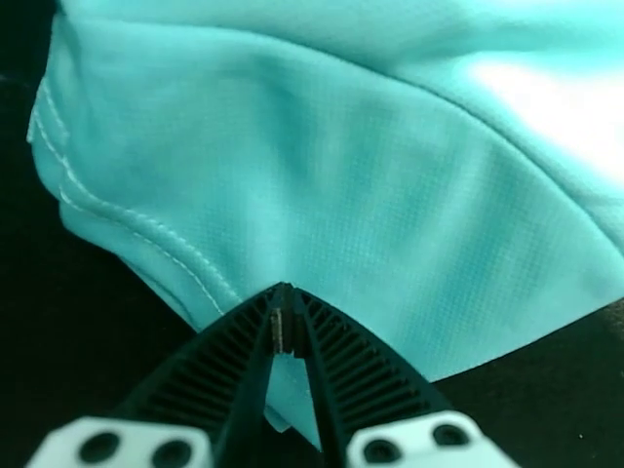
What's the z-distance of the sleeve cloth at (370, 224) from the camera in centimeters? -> 12.8 cm or so.
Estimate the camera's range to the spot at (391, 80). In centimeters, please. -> I'd estimate 11.3 cm.
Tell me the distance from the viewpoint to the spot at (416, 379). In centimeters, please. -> Maybe 9.0 cm.
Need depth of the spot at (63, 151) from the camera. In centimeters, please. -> Estimated at 11.6 cm.
